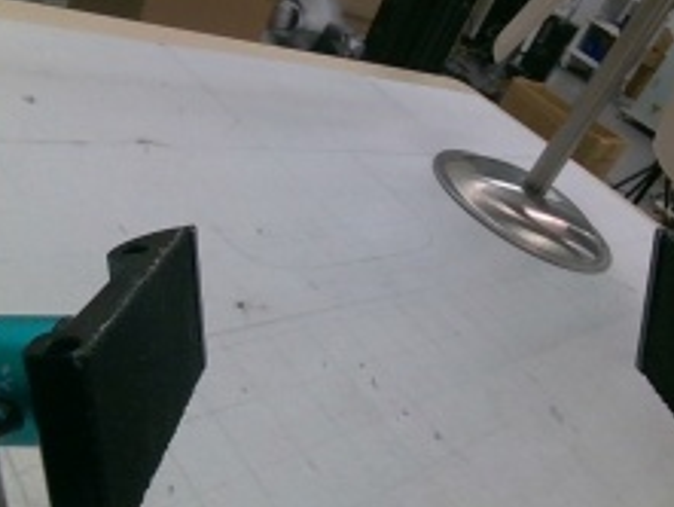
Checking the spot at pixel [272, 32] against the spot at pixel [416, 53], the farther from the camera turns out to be the spot at pixel [272, 32].
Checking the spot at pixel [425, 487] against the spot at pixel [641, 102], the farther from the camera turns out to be the spot at pixel [641, 102].
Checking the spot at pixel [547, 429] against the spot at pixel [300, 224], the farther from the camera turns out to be the spot at pixel [300, 224].
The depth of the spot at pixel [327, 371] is 251 mm.
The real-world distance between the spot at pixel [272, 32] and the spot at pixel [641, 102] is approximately 3660 mm.
